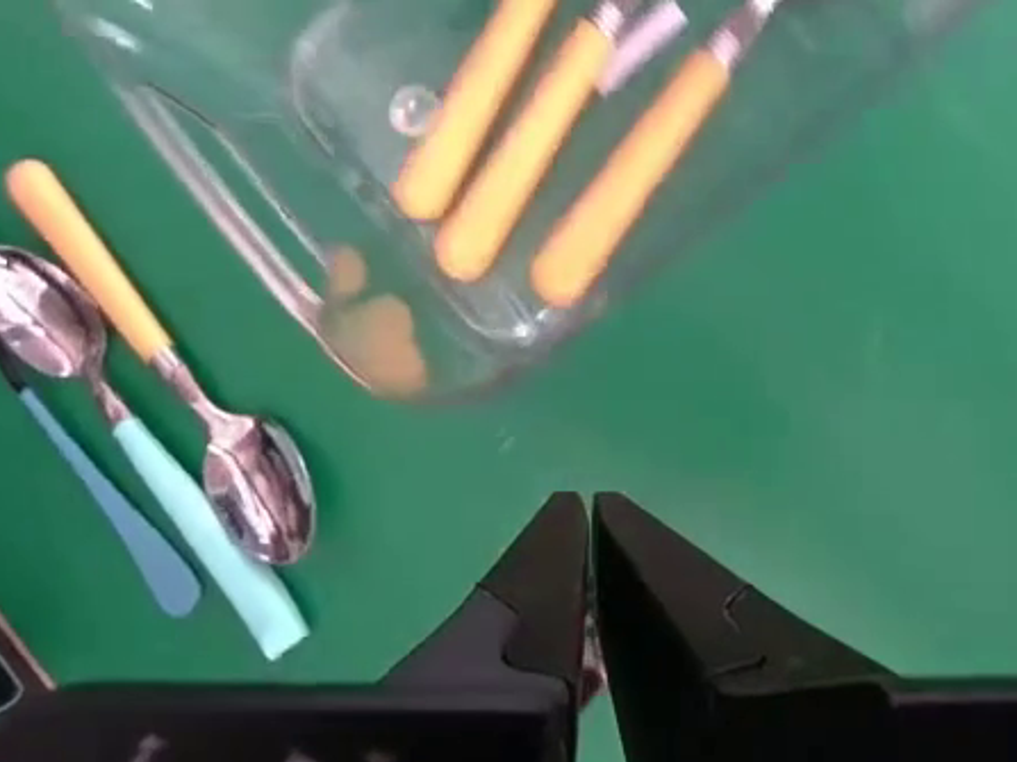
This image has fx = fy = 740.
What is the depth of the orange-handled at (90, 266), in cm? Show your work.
Physical size: about 9.4 cm
Edge pixels: (16, 162), (155, 358)
Apparent size = sqrt((155 - 16)^2 + (358 - 162)^2) = 240 px
Distance = focal length * physical size / apparent size = 740 * 9.4 / 240 = 29.0 cm
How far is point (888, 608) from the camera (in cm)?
26.2
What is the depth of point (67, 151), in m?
0.291
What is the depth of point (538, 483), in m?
0.275
